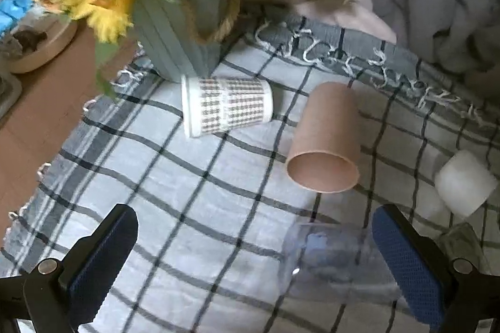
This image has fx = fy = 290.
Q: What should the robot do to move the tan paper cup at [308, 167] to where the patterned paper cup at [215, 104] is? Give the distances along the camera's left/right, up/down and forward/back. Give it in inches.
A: Left 3.8in; up 2.6in; back 0.4in
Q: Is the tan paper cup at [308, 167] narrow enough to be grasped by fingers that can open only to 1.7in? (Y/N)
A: N
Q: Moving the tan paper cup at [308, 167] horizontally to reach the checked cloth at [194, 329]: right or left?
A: Left
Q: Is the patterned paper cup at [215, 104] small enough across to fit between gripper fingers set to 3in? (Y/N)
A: Y
